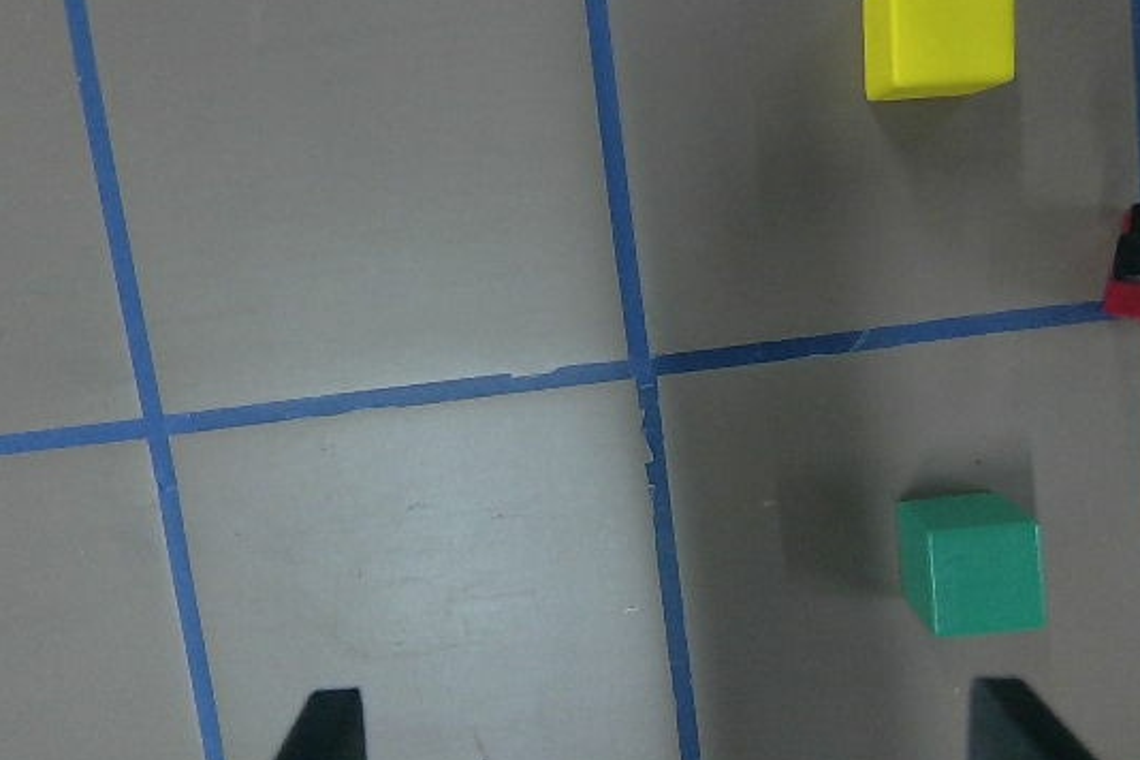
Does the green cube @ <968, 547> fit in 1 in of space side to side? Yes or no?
no
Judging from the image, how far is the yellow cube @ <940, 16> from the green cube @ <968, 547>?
8.8 in
